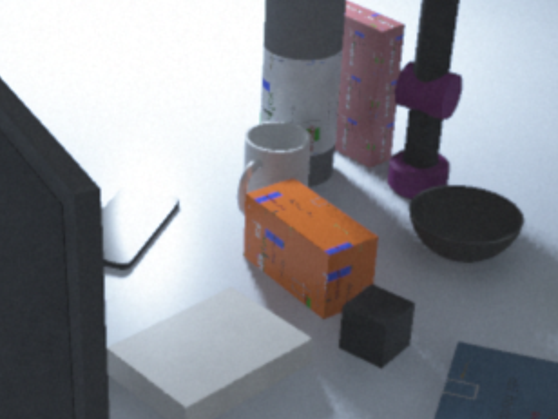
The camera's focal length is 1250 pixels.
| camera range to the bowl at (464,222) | 1.35 m |
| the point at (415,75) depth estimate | 1.35 m |
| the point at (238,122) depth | 1.55 m |
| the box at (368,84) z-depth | 1.42 m |
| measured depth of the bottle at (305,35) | 1.32 m |
